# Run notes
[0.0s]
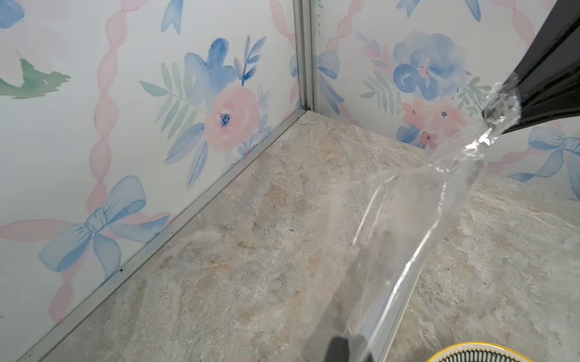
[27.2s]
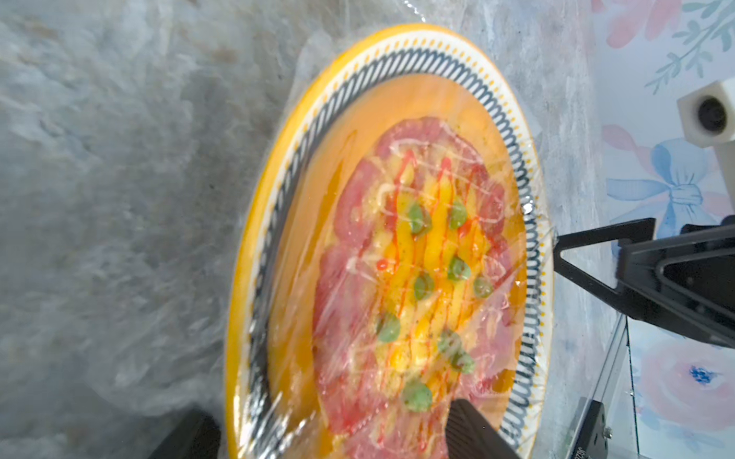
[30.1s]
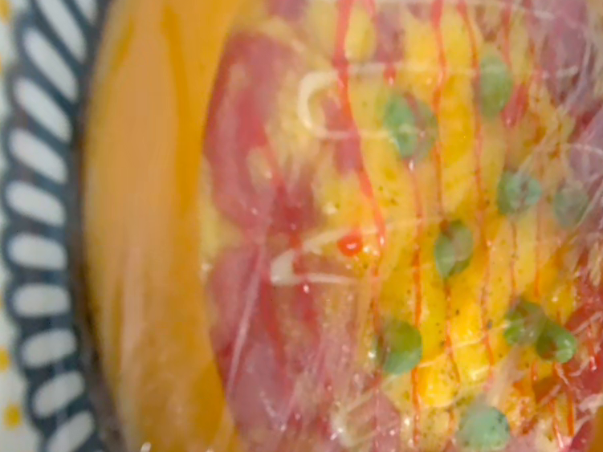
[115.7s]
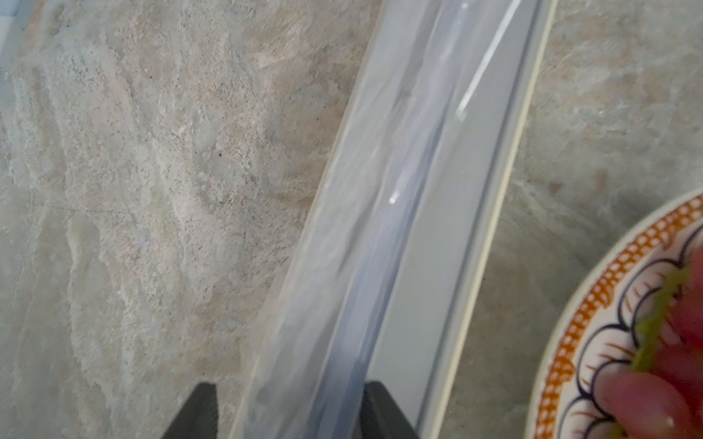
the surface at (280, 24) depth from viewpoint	0.195 m
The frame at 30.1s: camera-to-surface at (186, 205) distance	0.079 m
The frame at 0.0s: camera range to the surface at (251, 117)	0.726 m
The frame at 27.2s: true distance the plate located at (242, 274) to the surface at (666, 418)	0.783 m
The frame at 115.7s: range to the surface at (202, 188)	0.185 m
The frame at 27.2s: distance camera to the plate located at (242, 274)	0.074 m
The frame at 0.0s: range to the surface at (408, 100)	0.704 m
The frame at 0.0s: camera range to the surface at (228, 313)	0.484 m
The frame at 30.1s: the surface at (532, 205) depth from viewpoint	0.127 m
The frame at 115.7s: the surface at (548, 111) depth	0.177 m
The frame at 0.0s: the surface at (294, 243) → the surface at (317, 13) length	0.477 m
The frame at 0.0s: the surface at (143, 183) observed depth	0.562 m
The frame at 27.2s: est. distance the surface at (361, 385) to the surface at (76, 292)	0.085 m
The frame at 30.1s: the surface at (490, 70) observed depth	0.119 m
